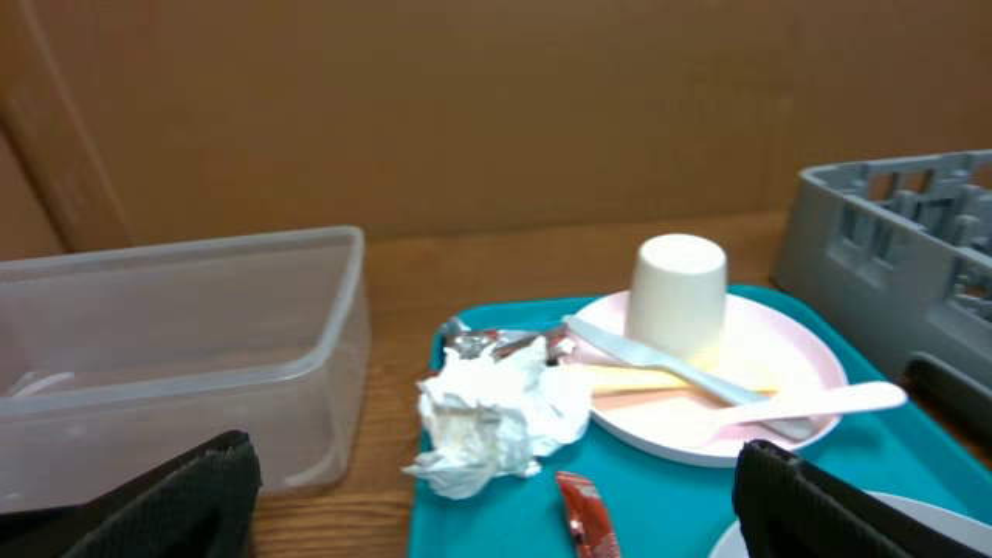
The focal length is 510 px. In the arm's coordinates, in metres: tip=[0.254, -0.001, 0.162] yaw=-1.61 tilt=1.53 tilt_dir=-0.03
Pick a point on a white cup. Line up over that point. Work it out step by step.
White cup: pixel (676, 307)
Where the gripper would land: below the picture
Error right in the picture ≈ 0.112 m
Error up in the picture ≈ 0.221 m
Picture right, in the arm's axes = (cos(yaw), sin(yaw)) = (cos(-1.61), sin(-1.61)) = (-0.039, -0.999)
Picture up, in the arm's axes = (-sin(yaw), cos(yaw)) = (0.999, -0.039)
Move = error right · picture right + error up · picture up = 0.112 · (-0.039, -0.999) + 0.221 · (0.999, -0.039) = (0.216, -0.121) m
Goal = tip + move = (0.254, -0.001) + (0.216, -0.121) = (0.470, -0.122) m
Distance to move = √(0.216² + (-0.121)²) = 0.248 m
Already lined up (within 0.02 m)? 0.248 ≥ 0.02, so no
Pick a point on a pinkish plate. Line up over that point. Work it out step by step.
Pinkish plate: pixel (766, 340)
Where the gripper would land: below the picture
Error right in the picture ≈ 0.194 m
Error up in the picture ≈ 0.247 m
Picture right, in the arm's axes = (cos(yaw), sin(yaw)) = (cos(-1.61), sin(-1.61)) = (-0.039, -0.999)
Picture up, in the arm's axes = (-sin(yaw), cos(yaw)) = (0.999, -0.039)
Move = error right · picture right + error up · picture up = 0.194 · (-0.039, -0.999) + 0.247 · (0.999, -0.039) = (0.239, -0.203) m
Goal = tip + move = (0.254, -0.001) + (0.239, -0.203) = (0.493, -0.204) m
Distance to move = √(0.239² + (-0.203)²) = 0.314 m
Already lined up (within 0.02 m)? 0.314 ≥ 0.02, so no
